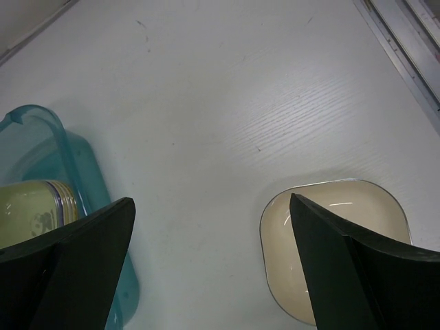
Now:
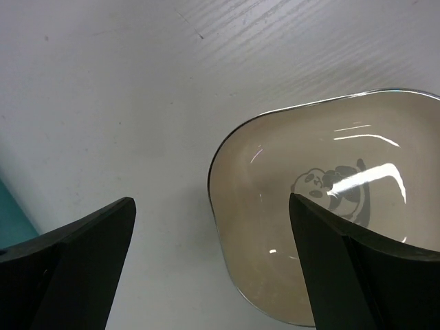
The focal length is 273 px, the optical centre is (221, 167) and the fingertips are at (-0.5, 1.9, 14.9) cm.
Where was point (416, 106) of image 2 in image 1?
[370, 190]
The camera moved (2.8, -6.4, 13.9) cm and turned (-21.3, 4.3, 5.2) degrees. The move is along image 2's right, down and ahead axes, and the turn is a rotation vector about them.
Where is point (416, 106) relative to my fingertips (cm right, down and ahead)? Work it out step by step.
Match in image 1: (370, 190)
Lens distortion: small
Corrected for the turn = (370, 190) rotated by (21.3, -4.3, -5.2) degrees = (347, 74)
Parallax in x = 347 - 416 = -69 px
Pixels from centre = 347 - 221 = 126 px
Depth = (focal length * move right - pixels from centre * move ahead) / parallax = (273 * 2.8 - 126 * 13.9) / (-69) = (764.4 - 1751.4) / (-69) = -987 / (-69) = 14.3 cm
Right of the camera ≈ 10.4 cm
Down from the camera ≈ -3.2 cm
From the fingertips = (right, down, depth) - fingertips = (10.4, -3.2, 14.3) - (-0.5, 1.9, 14.9) = (10.9, -5.1, -0.6) cm
Between the fingers? no
